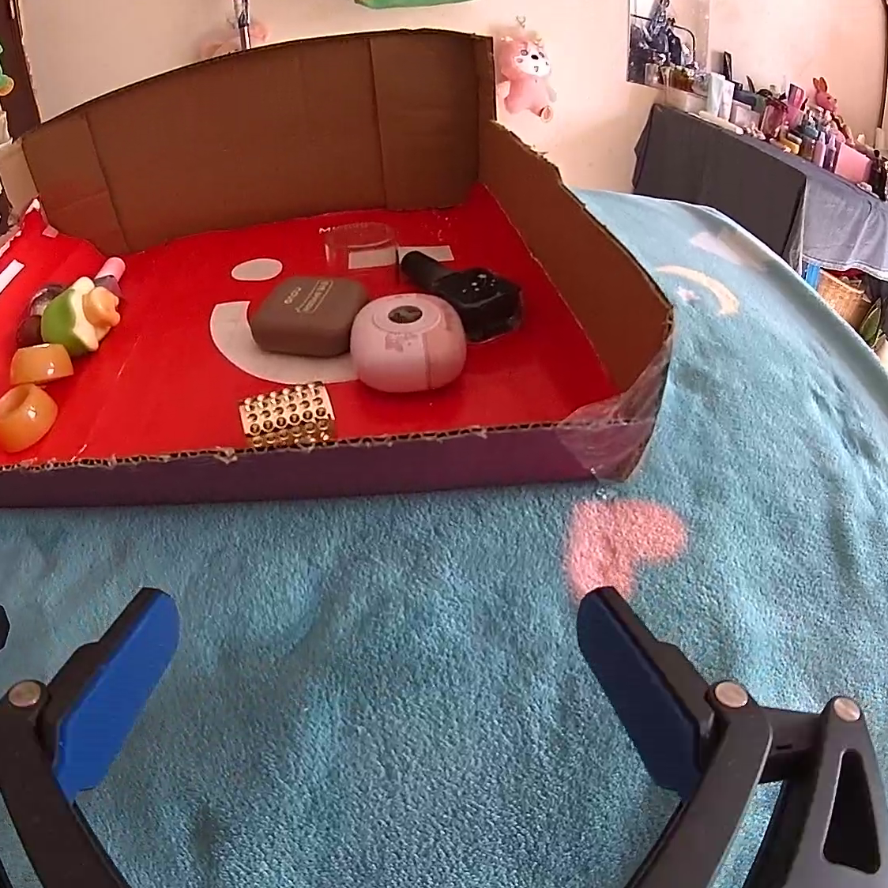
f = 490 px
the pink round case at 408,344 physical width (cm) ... 4.6
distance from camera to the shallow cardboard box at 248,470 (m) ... 0.135
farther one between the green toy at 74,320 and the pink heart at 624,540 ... green toy
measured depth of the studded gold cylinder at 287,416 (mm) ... 156
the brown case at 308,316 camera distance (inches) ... 8.0
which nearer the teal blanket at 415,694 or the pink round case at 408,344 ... teal blanket
